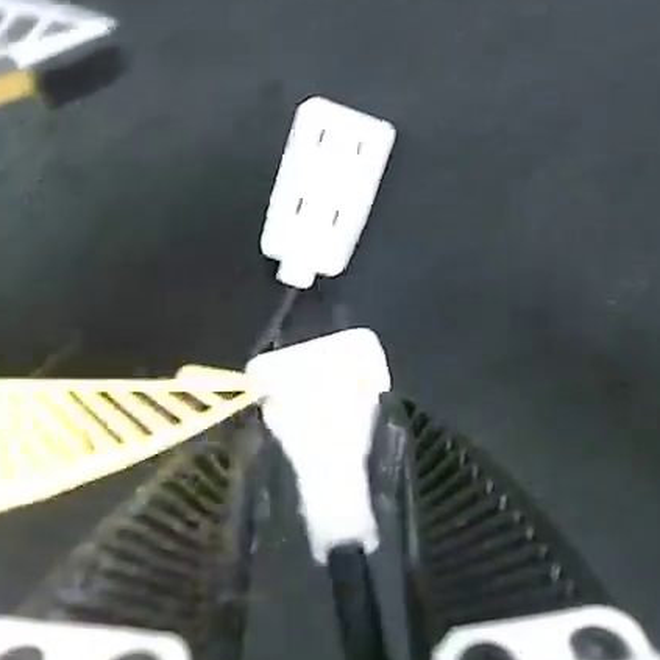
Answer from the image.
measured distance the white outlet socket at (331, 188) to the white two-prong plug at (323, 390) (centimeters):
11.6
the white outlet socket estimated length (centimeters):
6.0
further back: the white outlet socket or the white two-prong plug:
white outlet socket
